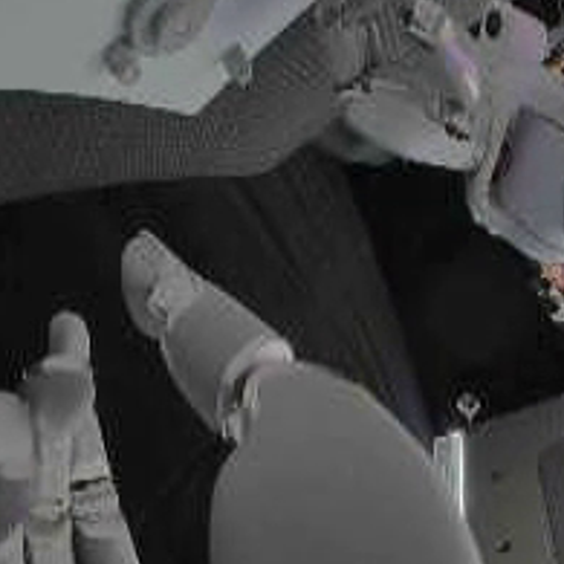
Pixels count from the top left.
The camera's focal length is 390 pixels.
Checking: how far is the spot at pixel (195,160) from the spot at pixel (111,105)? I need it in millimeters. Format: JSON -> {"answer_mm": 252}
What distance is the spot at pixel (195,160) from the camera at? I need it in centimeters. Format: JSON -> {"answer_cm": 54.1}
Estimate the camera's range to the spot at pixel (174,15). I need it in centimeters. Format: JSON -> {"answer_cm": 21.7}
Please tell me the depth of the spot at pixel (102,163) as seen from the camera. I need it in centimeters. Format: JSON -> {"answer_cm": 36.3}
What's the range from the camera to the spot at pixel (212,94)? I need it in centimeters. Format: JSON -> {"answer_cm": 38.9}
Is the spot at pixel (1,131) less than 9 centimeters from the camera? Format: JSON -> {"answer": false}
